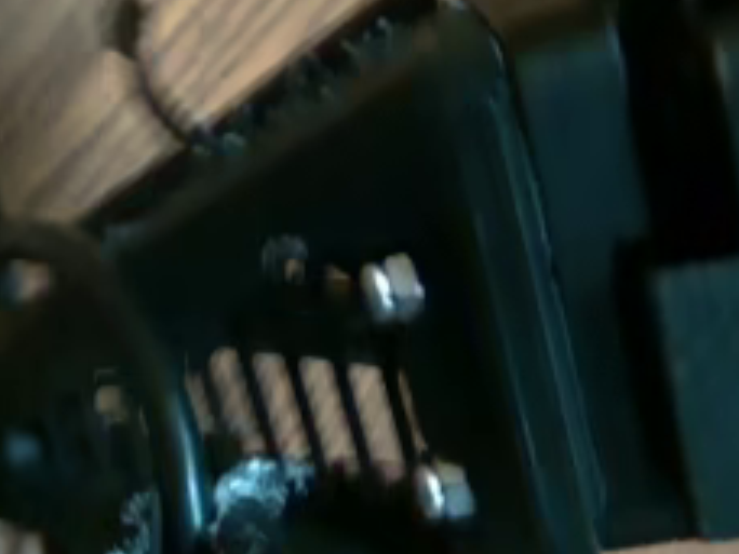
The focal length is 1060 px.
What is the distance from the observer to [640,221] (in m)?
0.094

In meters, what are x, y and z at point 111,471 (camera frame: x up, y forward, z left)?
(-0.021, 0.113, 0.028)

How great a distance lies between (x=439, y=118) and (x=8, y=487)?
0.065 m

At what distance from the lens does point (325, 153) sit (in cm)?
9.7

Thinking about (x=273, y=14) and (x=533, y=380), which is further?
(x=273, y=14)

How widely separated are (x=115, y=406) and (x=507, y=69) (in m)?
0.053

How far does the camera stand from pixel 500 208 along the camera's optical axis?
0.092 meters

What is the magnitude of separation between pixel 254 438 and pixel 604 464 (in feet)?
0.137

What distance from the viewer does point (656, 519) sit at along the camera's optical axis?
10.4 centimetres

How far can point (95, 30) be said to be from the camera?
235 millimetres

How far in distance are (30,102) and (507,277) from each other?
0.153 meters

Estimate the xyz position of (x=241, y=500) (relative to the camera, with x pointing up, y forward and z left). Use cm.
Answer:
(-1.9, 9.1, 1.1)

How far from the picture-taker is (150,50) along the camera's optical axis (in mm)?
247

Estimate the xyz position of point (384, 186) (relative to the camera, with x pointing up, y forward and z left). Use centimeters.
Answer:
(0.8, 9.7, -0.1)

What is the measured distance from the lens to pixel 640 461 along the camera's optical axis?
0.101 metres

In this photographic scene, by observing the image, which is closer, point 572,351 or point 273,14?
point 572,351

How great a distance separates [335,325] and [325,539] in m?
0.023

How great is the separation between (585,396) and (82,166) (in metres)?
0.152

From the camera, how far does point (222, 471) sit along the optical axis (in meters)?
0.112

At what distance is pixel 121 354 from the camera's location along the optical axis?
0.342 ft
